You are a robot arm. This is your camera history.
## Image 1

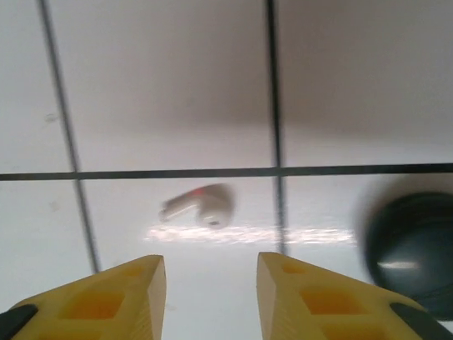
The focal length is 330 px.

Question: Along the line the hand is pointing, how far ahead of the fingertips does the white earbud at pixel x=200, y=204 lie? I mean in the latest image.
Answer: 5.8 centimeters.

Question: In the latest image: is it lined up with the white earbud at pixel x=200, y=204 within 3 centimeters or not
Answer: Yep.

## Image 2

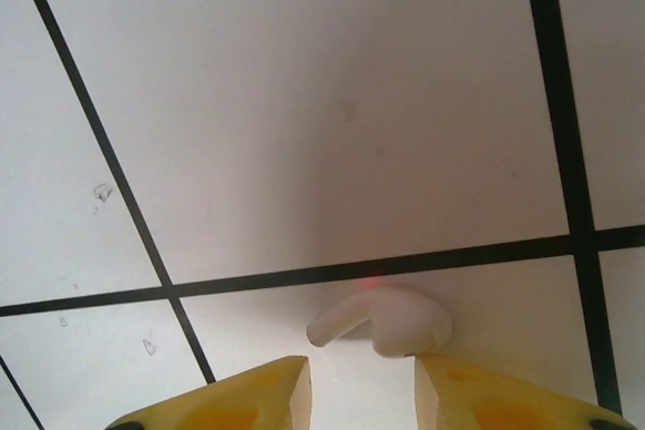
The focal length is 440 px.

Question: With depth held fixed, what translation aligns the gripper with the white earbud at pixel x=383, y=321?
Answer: Right by 0.4 centimeters / up by 0.9 centimeters.

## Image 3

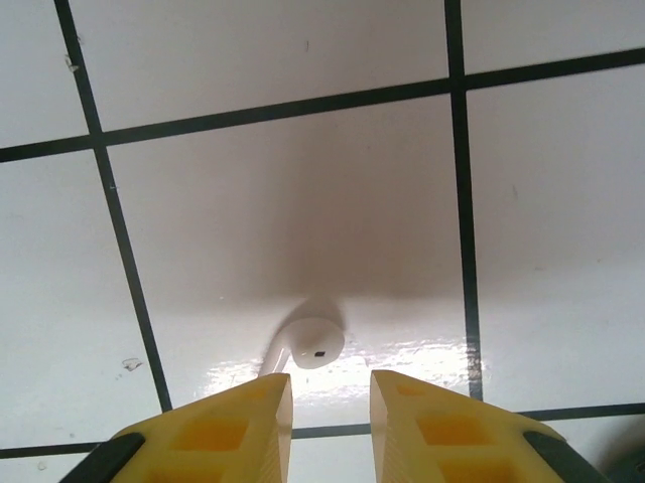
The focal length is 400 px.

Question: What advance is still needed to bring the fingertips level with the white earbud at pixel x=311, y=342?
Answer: 2.7 centimeters.

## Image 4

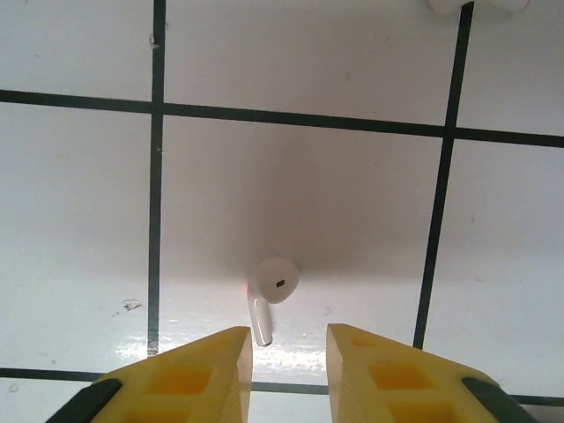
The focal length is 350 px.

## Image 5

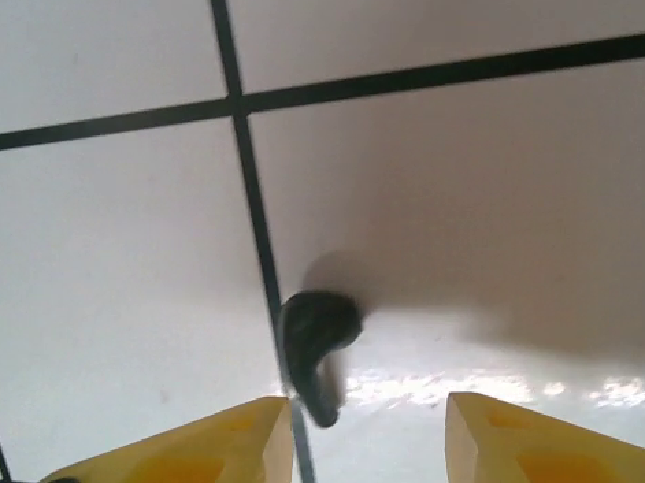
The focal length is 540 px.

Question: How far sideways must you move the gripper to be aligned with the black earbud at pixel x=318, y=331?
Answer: Left by 1.0 centimeters.

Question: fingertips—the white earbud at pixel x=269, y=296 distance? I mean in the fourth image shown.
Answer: 3.5 centimeters.

